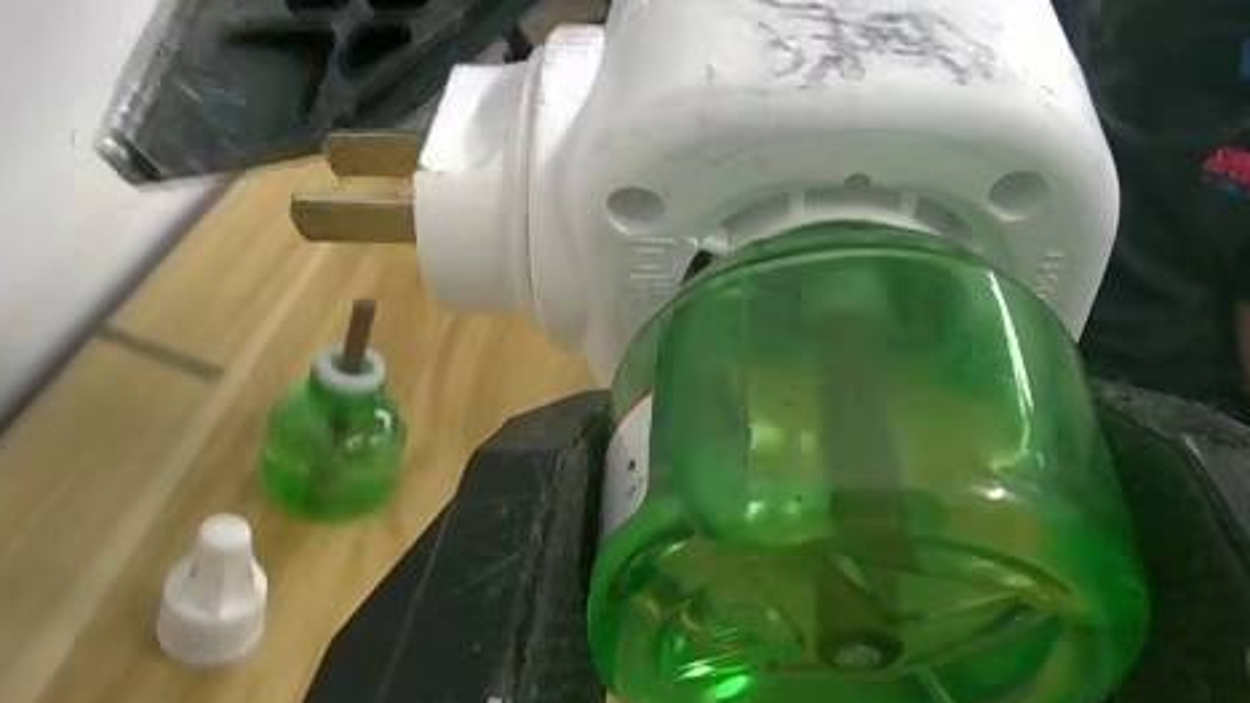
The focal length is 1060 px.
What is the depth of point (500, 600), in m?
0.065
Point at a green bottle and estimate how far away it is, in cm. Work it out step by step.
Pixel: (869, 562)
Endpoints: (604, 497), (1120, 497)
Apparent span = 1120 - 604 = 516 px
Real span ≈ 3.7 cm
Distance = focal length · real span / apparent span = 1060 · 3.7 / 516 = 7.6 cm
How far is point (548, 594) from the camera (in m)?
0.068
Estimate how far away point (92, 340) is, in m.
0.358
